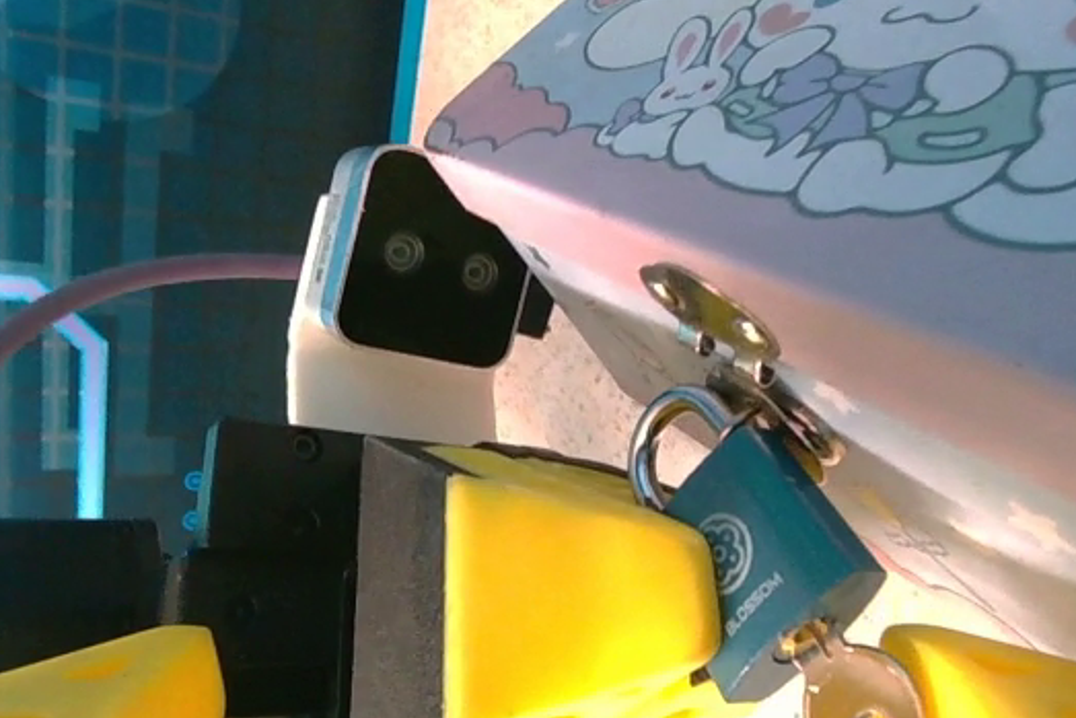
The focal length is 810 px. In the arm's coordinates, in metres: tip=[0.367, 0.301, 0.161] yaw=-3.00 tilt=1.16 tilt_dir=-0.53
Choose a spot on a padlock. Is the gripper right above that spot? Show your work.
Padlock: pixel (793, 568)
Going straight down, the gripper lands at: (606, 657)
Offset right in the picture ≈ 0.019 m
Offset up in the picture ≈ 0.011 m
Picture right, in the arm's axes = (cos(yaw), sin(yaw)) = (cos(-3.00), sin(-3.00)) = (-0.990, -0.141)
Picture up, in the arm's axes = (-sin(yaw), cos(yaw)) = (0.141, -0.990)
Move = offset right * picture right + offset up * picture up = 0.019 * (-0.990, -0.141) + 0.011 * (0.141, -0.990) = (-0.017, -0.014) m
Target = tip + move = (0.367, 0.301) + (-0.017, -0.014) = (0.350, 0.287) m
Length of the move = sqrt((-0.017)^2 + (-0.014)^2) = 0.022 m
Lined up (within 0.02 m)? 0.022 >= 0.02, so no
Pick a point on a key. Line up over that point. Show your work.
Key: pixel (863, 716)
Going straight down, the gripper lands at: (606, 657)
Offset right in the picture ≈ 0.023 m
Offset up in the picture ≈ -0.004 m
Picture right, in the arm's axes = (cos(yaw), sin(yaw)) = (cos(-3.00), sin(-3.00)) = (-0.990, -0.141)
Picture up, in the arm's axes = (-sin(yaw), cos(yaw)) = (0.141, -0.990)
Move = offset right * picture right + offset up * picture up = 0.023 * (-0.990, -0.141) + (-0.004) * (0.141, -0.990) = (-0.023, 0.001) m
Target = tip + move = (0.367, 0.301) + (-0.023, 0.001) = (0.344, 0.302) m
Length of the move = sqrt((-0.023)^2 + 0.001^2) = 0.023 m
Lined up before the move (within 0.02 m)? 0.023 >= 0.02, so no
